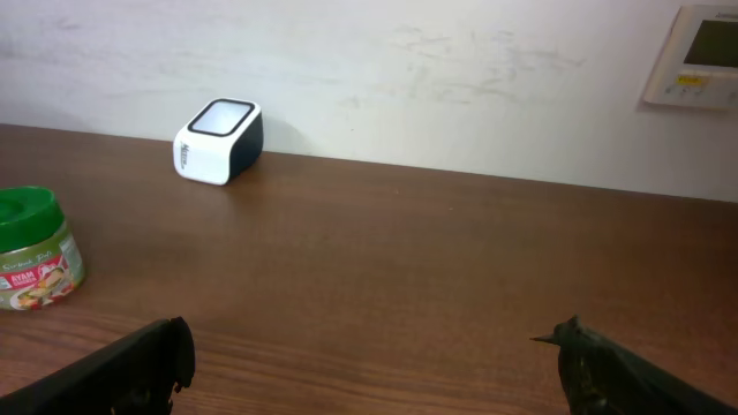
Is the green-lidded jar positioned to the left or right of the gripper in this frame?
Left

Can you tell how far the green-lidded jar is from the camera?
29.6cm

